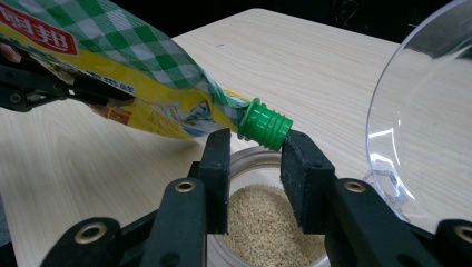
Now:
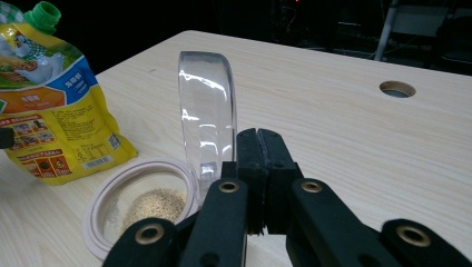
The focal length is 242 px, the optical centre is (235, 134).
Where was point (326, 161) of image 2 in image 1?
[445, 183]
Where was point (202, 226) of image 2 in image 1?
on the gripper
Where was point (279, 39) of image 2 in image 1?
hidden
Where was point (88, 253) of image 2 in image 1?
hidden
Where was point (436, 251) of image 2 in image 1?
on the gripper
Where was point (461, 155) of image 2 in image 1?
out of view
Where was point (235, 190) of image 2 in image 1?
on the gripper
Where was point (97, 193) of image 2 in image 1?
hidden
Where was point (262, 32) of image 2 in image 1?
hidden
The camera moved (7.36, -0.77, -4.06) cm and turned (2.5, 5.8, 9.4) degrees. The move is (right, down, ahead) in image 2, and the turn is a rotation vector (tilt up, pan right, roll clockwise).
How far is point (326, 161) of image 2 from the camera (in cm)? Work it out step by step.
In image 1: (445, 183)
Lens distortion: small
With the camera's turn undone = (445, 183) rotated by (-2.5, -5.8, -9.4) degrees = (412, 159)
Parallax in x = 412 - 326 = 86 px
Pixels from centre = 412 - 235 = 177 px
Depth = (focal length * move right - pixels from centre * move ahead) / parallax = (242 * 7.36 - 177 * (-4.06)) / 86 = (1781.12 - (-718.62)) / 86 = 2499.74 / 86 = 29.1 cm
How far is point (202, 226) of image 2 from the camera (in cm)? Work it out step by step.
In image 1: it moves with the camera, so can't triangulate
Estimated depth ≈ 5.7 cm
